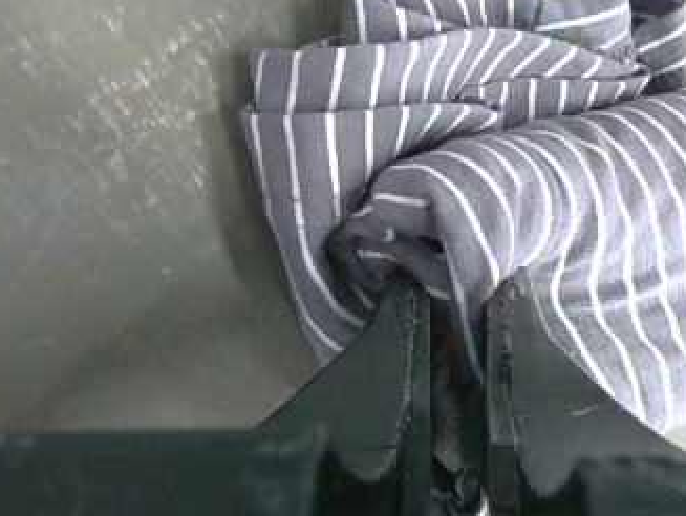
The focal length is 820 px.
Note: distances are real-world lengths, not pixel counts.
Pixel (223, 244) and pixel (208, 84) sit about 2.7 centimeters from each other.
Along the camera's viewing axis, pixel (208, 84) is 13.5 centimeters out.
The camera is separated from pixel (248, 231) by 14.4 centimeters.
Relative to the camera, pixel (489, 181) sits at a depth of 12.8 centimeters.
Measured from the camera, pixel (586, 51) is 15.4 centimeters away.
